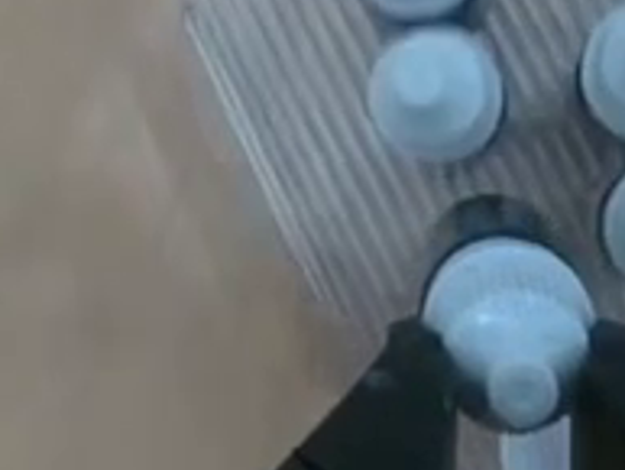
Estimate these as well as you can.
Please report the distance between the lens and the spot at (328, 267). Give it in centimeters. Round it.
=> 17
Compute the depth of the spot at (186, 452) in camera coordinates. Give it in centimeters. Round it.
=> 18
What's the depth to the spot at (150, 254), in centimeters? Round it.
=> 18
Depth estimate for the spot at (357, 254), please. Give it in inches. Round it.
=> 7
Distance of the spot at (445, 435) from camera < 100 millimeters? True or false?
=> True.
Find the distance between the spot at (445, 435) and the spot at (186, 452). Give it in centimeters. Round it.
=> 10
